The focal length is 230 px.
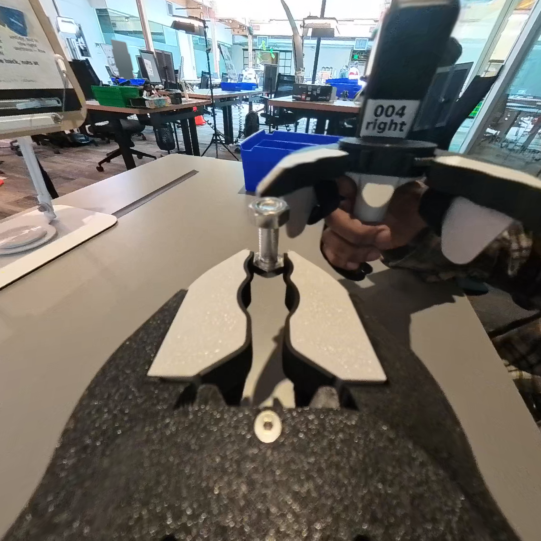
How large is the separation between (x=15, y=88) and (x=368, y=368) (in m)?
0.48

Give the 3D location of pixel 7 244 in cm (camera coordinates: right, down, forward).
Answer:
(-38.0, -3.8, 32.8)

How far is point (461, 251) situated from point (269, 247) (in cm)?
13.3

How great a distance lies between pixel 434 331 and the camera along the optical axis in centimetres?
26.0

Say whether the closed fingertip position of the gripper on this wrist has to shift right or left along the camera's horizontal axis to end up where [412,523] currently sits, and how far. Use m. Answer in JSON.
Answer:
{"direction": "right", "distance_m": 0.025}

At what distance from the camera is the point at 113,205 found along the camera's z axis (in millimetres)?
465

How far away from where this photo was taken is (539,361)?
0.23 m

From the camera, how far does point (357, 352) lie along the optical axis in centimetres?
7.1

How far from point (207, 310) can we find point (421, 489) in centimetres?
7.1

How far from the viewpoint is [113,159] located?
3.03m

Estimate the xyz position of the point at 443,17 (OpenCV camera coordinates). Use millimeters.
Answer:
(108, -158, 141)

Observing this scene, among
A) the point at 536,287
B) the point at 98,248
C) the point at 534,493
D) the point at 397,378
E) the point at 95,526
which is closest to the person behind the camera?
the point at 95,526

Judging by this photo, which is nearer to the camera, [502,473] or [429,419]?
[429,419]

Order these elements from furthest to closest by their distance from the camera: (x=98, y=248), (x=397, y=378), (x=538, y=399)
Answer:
1. (x=98, y=248)
2. (x=538, y=399)
3. (x=397, y=378)

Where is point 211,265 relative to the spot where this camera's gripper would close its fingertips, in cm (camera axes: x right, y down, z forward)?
(-8.6, 0.2, 19.0)

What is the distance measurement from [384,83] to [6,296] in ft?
1.48

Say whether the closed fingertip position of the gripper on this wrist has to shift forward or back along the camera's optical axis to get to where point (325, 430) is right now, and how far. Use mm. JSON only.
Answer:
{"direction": "back", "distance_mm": 95}

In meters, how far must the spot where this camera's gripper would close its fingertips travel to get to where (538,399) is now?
0.30

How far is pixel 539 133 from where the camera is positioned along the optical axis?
98.81 inches

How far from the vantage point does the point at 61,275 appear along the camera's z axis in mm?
303

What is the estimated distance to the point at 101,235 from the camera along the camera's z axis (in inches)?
14.95

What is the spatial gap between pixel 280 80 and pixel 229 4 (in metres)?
3.49

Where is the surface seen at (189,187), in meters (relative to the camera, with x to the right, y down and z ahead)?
(-0.198, -0.202, 0.555)

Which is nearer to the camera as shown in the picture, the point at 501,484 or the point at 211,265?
the point at 501,484

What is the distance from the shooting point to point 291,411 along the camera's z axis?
0.05 metres

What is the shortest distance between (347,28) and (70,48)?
517.5 cm

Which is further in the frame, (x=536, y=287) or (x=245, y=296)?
(x=536, y=287)
